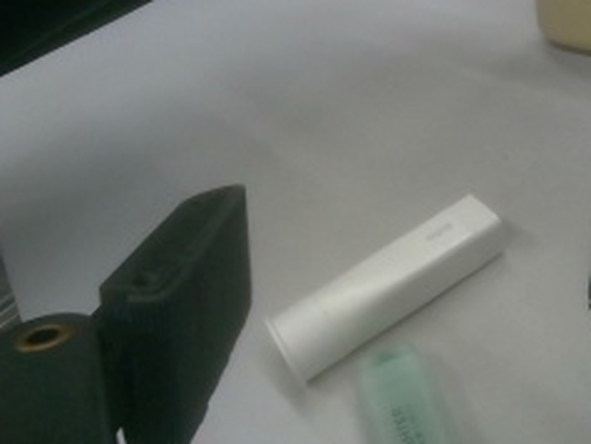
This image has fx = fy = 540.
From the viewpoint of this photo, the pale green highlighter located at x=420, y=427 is 0.151 m away.
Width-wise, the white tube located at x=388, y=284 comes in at 0.024 m.
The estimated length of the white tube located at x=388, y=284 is 0.087 m.
